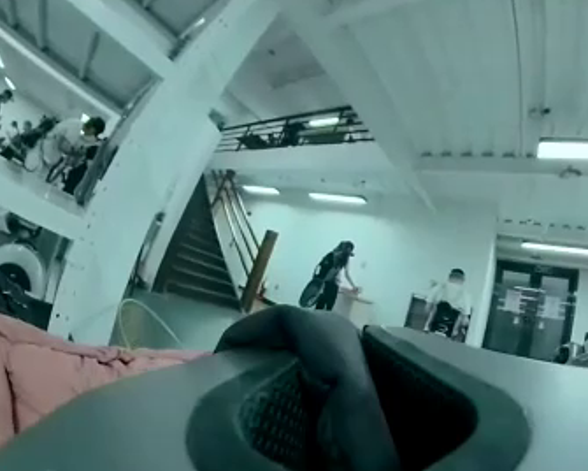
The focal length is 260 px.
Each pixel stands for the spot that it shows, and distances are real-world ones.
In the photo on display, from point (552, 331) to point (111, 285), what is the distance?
675.6 cm

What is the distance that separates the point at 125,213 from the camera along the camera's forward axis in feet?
3.221

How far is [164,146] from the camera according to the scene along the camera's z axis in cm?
102.8

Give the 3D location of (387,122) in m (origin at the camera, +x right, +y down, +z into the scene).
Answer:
(0.885, -1.102, 2.311)

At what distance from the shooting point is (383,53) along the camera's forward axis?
1.745 metres

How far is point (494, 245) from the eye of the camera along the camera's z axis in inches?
137.16

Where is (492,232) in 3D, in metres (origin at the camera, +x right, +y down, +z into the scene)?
(2.788, 0.034, 3.122)

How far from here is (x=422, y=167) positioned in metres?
2.834

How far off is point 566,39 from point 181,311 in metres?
4.076

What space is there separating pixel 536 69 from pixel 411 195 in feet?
9.816

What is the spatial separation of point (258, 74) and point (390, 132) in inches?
215.68

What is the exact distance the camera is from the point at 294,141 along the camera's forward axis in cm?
515.7

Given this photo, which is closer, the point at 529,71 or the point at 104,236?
the point at 104,236

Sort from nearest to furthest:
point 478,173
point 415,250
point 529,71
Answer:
1. point 529,71
2. point 478,173
3. point 415,250

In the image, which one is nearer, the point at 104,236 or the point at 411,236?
the point at 104,236

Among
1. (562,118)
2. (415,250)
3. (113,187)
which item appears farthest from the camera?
(415,250)

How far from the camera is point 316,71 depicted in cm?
526.9

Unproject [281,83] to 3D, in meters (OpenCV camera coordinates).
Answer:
(-0.447, -4.006, 6.417)

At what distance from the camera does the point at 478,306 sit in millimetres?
2991

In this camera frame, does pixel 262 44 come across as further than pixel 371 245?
Yes

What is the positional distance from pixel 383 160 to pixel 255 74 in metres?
4.991

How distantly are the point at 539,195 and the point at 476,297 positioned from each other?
5.290 feet

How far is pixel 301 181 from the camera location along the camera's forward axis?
5.121 meters
